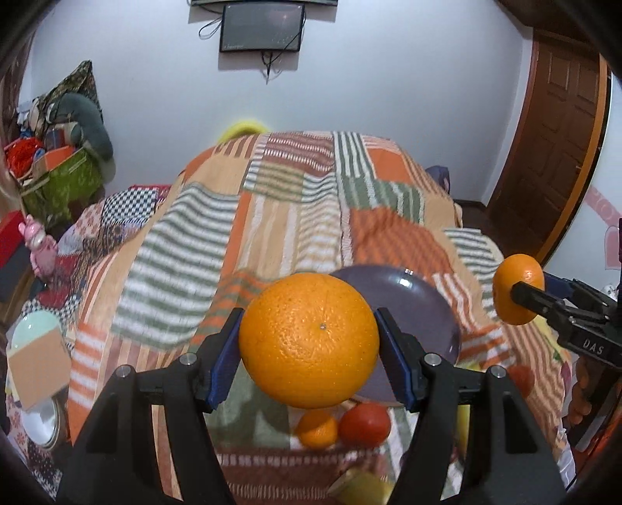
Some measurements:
Looking at the spot at (405, 314) and the striped patchwork blanket at (295, 202), the one further back is the striped patchwork blanket at (295, 202).
The direct distance between the red tomato at (365, 423) and the spot at (243, 335) works out to 13.4 cm.
Seen from the camera, the red tomato at (365, 423) lies at a depth of 14.8 cm.
Of the spot at (125, 236) and the purple plate at (423, 306), the camera is closer to the purple plate at (423, 306).
Along the camera's viewing axis, the spot at (243, 335) is 9.3 cm out.
The camera's distance to the spot at (385, 79) comes out to 108.1 cm.
